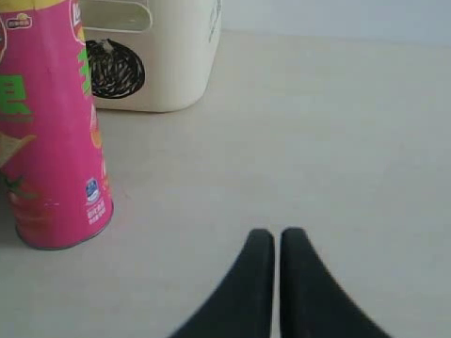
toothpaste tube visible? no
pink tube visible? yes
